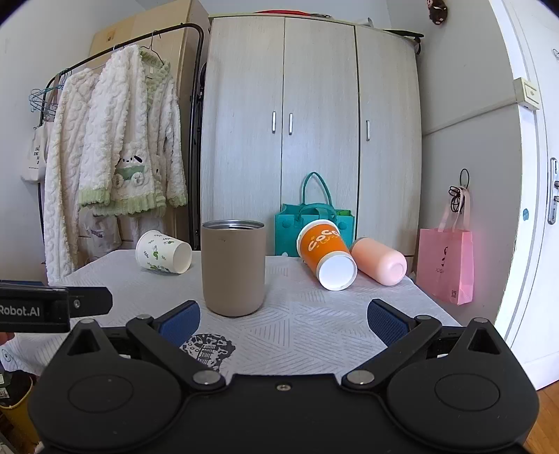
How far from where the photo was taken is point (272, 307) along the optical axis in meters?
0.309

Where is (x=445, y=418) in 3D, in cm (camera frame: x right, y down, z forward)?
(3.2, 3.4, 3.5)

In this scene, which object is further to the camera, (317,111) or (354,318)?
(317,111)

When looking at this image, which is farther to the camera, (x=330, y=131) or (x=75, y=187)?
(x=330, y=131)

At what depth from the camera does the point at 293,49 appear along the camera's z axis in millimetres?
947

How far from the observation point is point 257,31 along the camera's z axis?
90.6cm

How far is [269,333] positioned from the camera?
257 millimetres

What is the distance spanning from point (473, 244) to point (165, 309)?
961mm

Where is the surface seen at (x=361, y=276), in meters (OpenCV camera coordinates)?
(0.135, 0.057, 0.433)

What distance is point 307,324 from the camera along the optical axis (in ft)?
0.902

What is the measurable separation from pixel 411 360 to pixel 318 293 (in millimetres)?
298

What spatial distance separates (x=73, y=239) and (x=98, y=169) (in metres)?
0.376

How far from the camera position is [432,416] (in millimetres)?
37

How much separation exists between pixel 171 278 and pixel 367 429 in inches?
15.39

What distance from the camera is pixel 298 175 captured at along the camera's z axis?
108.7 centimetres

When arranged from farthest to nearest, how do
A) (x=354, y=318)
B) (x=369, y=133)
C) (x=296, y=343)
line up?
1. (x=369, y=133)
2. (x=354, y=318)
3. (x=296, y=343)

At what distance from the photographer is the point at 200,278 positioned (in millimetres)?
392

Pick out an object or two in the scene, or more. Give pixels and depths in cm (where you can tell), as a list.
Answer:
- peach cup [379, 262]: 38.5 cm
- orange paper cup [327, 255]: 36.8 cm
- pink paper bag [445, 265]: 83.8 cm
- wardrobe [307, 140]: 105.6 cm
- door [537, 326]
- tan steel-lined tumbler [233, 267]: 26.8 cm
